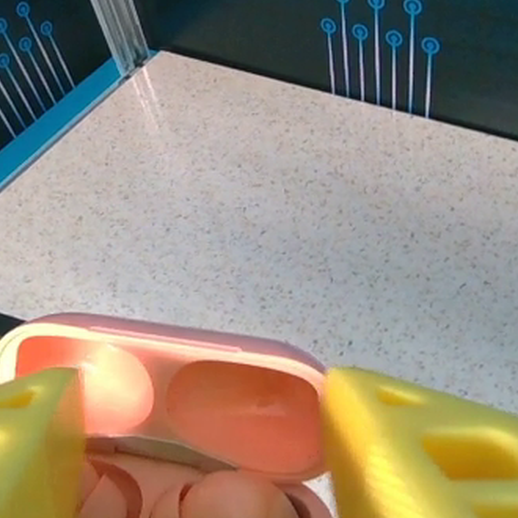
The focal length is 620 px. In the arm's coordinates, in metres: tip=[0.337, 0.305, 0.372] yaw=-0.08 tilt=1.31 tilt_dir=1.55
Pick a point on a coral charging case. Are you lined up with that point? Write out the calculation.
Coral charging case: pixel (182, 402)
Going straight down, the gripper lands at: (228, 454)
Error right in the image ~ -0.007 m
Error up in the image ~ 0.006 m
Image right, in the arm's axes = (cos(yaw), sin(yaw)) = (cos(-0.08), sin(-0.08)) = (0.997, -0.080)
Image up, in the arm's axes = (-sin(yaw), cos(yaw)) = (0.080, 0.997)
Move = error right * image right + error up * image up = -0.007 * (0.997, -0.080) + 0.006 * (0.080, 0.997) = (-0.006, 0.007) m
New position = tip + move = (0.337, 0.305) + (-0.006, 0.007) = (0.331, 0.312) m
Distance to move = sqrt((-0.006)**2 + 0.007**2) = 0.009 m
Lined up (within 0.02 m)? 0.009 < 0.02, so yes
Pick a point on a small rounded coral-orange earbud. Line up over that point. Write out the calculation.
Small rounded coral-orange earbud: pixel (231, 504)
Going straight down, the gripper lands at: (228, 454)
Error right in the image ~ 0.000 m
Error up in the image ~ -0.008 m
Image right, in the arm's axes = (cos(yaw), sin(yaw)) = (cos(-0.08), sin(-0.08)) = (0.997, -0.080)
Image up, in the arm's axes = (-sin(yaw), cos(yaw)) = (0.080, 0.997)
Move = error right * image right + error up * image up = 0.000 * (0.997, -0.080) + (-0.008) * (0.080, 0.997) = (-0.001, -0.008) m
New position = tip + move = (0.337, 0.305) + (-0.001, -0.008) = (0.336, 0.297) m
Distance to move = sqrt((-0.001)**2 + (-0.008)**2) = 0.008 m
Already lined up (within 0.02 m)? 0.008 < 0.02, so yes
